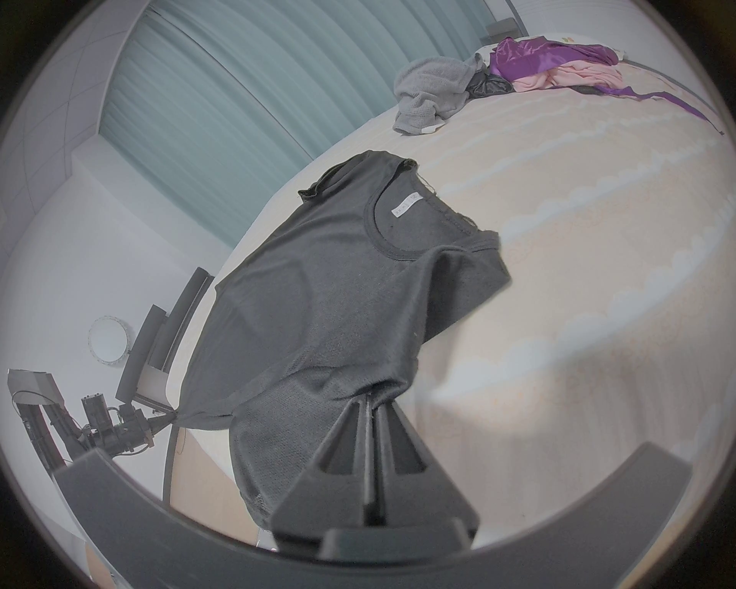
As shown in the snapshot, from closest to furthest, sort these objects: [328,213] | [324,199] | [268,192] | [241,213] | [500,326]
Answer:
1. [500,326]
2. [328,213]
3. [324,199]
4. [268,192]
5. [241,213]

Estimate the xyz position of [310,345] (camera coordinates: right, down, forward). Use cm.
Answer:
(-4.6, 4.1, 15.3)

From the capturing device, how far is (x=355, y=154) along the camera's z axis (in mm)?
462

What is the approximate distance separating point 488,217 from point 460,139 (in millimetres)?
173

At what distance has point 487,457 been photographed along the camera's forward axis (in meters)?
0.06

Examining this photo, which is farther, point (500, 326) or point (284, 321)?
point (284, 321)

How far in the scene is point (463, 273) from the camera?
99mm

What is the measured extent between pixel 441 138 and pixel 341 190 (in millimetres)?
178

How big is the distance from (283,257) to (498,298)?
0.28 metres

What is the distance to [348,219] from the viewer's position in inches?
8.80

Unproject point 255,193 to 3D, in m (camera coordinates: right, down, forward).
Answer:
(-1.055, -0.956, 1.592)

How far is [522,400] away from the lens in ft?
0.21

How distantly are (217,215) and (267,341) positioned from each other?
2429mm

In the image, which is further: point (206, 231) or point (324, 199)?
point (206, 231)

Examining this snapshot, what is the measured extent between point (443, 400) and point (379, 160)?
0.33 m

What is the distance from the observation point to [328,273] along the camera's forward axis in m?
0.19

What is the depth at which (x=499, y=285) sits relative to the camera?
9.5 centimetres

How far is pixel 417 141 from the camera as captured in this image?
0.28m

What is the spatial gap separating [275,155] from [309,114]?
1.452 ft

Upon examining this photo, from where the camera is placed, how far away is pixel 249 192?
62.23 inches

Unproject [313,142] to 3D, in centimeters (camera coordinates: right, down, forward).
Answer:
(-40.9, -114.4, 123.5)

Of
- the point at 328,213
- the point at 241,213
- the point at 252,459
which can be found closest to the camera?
the point at 252,459

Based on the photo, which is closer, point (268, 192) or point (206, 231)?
point (268, 192)
